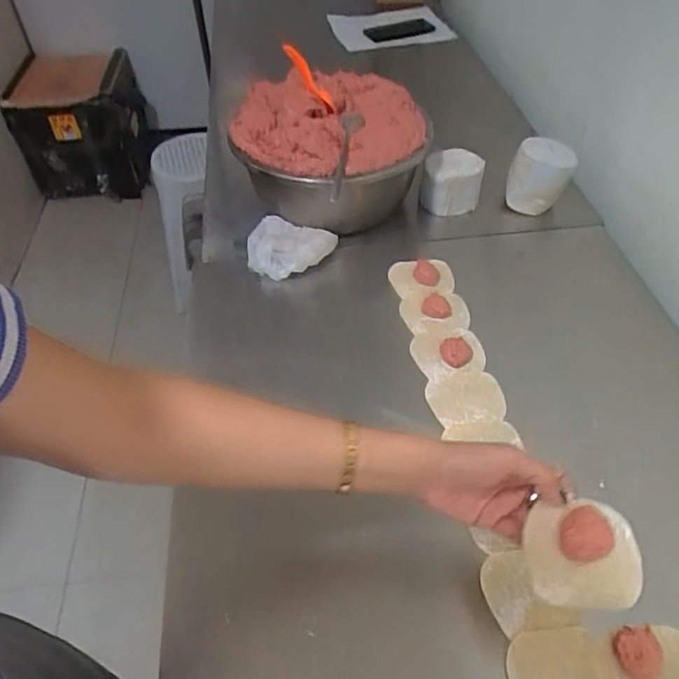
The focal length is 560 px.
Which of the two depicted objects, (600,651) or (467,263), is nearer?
(600,651)

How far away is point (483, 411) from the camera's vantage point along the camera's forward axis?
621 mm

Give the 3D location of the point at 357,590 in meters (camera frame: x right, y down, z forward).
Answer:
(0.017, 0.235, 0.520)

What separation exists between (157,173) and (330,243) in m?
1.14

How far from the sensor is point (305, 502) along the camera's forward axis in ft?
1.74

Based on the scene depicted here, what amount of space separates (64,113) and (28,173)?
1.100 feet

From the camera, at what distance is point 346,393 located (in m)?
0.66

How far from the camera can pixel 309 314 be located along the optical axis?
2.495ft

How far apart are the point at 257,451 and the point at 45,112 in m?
2.19

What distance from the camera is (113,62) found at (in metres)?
2.25

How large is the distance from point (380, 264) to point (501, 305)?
18.1cm

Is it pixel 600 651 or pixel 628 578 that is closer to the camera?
pixel 628 578

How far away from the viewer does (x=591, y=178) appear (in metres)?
0.84

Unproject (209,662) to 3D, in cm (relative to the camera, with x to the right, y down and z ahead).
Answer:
(-10.7, 26.6, 45.7)

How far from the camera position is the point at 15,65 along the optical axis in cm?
224.1

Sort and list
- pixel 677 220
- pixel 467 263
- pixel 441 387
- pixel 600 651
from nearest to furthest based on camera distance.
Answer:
pixel 600 651 < pixel 441 387 < pixel 467 263 < pixel 677 220

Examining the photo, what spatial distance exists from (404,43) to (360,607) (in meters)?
1.11

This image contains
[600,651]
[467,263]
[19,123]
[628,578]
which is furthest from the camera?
[19,123]

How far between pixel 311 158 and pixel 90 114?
1822mm

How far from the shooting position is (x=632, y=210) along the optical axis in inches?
35.60

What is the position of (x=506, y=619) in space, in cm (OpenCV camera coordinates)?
(14.2, 23.8, 47.2)

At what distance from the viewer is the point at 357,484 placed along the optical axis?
0.42m
